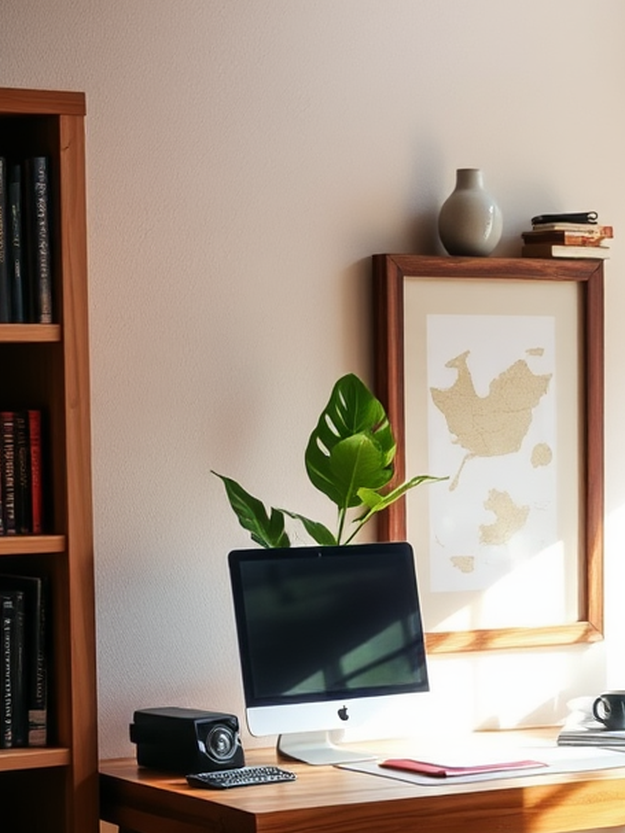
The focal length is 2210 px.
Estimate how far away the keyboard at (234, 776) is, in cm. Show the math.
Opposite edges: (188, 783), (291, 772)
Actual size ≈ 18.8 cm
Apparent size = √((291 - 188)² + (783 - 772)²) = 104 px
Distance from the camera = focal length × actual size / apparent size = 2210 × 18.8 / 104 = 399.5 cm
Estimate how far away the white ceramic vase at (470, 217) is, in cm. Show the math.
Opposite edges: (469, 168), (469, 256)
Actual size ≈ 18.8 cm
Apparent size = 256 - 168 = 88 px
Distance from the camera = focal length × actual size / apparent size = 2210 × 18.8 / 88 = 472.1 cm
